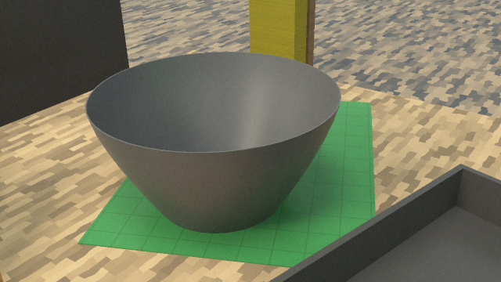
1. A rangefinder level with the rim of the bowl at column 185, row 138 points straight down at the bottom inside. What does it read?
4.1 inches
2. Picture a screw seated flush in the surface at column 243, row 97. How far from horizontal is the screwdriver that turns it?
24°
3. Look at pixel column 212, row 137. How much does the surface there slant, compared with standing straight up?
29°
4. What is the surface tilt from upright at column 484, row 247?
90°
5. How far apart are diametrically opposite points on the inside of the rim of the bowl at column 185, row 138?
8.4 inches
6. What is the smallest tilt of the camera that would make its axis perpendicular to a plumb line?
28°
